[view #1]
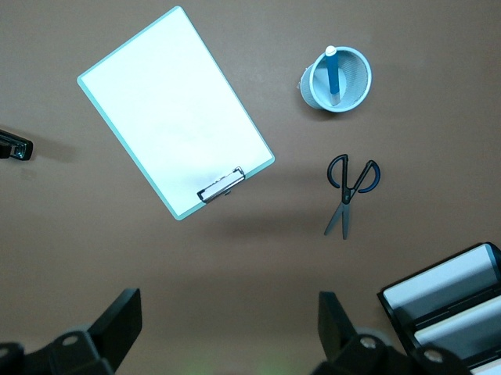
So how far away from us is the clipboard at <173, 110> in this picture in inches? It's about 21.1 inches away.
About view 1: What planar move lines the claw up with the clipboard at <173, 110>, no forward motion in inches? Shift 4.9 inches left and 6.1 inches up.
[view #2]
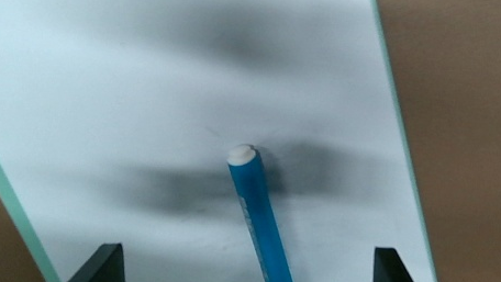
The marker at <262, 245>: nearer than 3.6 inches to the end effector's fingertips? yes
